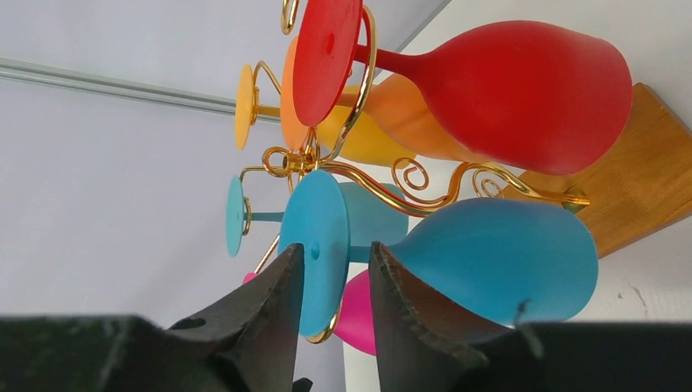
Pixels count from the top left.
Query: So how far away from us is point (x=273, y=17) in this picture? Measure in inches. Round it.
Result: It's roughly 27in from the lens.
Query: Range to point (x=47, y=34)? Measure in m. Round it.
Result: Depth: 0.68m.
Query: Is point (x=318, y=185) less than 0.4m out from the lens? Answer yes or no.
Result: Yes.
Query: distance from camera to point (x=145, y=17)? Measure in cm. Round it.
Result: Close to 65cm.
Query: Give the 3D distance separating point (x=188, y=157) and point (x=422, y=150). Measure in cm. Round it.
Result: 69cm
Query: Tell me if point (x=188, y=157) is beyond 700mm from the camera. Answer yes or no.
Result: Yes.
